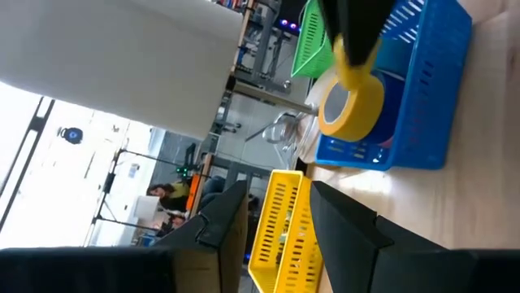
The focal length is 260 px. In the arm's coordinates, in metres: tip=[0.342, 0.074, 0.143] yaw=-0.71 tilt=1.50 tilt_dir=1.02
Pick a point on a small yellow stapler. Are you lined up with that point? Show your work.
Small yellow stapler: pixel (357, 55)
Going straight down, the gripper lands: right of the image
Offset right in the image ≈ 0.058 m, after correcting for the viewing angle (in raw pixels, the point is left of the landing spot)
Offset up in the image ≈ 0.096 m
Image right, in the arm's axes = (cos(yaw), sin(yaw)) = (cos(-0.71), sin(-0.71)) = (0.758, -0.652)
Image up, in the arm's axes = (-sin(yaw), cos(yaw)) = (0.652, 0.758)
Move = offset right × image right + offset up × image up = 0.058 × (0.758, -0.652) + 0.096 × (0.652, 0.758) = (0.107, 0.035) m
Target = tip + move = (0.342, 0.074) + (0.107, 0.035) = (0.449, 0.109) m
Length of the move = √(0.107² + 0.035²) = 0.113 m
Lined up (within 0.02 m)? 0.113 ≥ 0.02, so no
